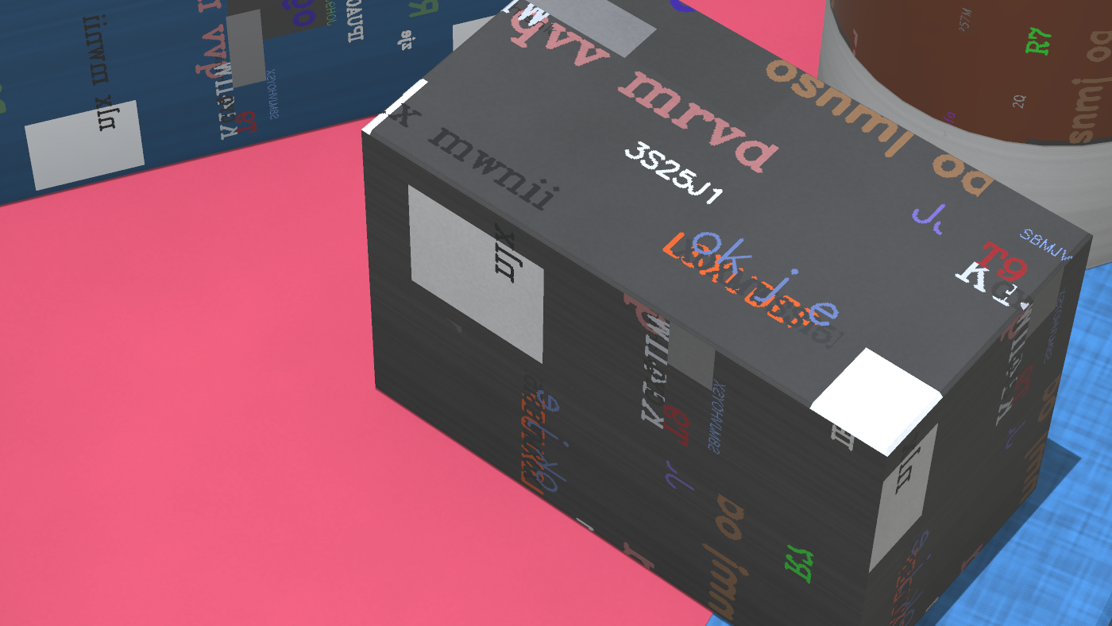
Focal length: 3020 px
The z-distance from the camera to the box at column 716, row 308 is 53 cm.
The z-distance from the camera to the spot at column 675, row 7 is 58 cm.
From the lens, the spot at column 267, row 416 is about 61 cm away.
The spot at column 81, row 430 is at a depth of 61 cm.
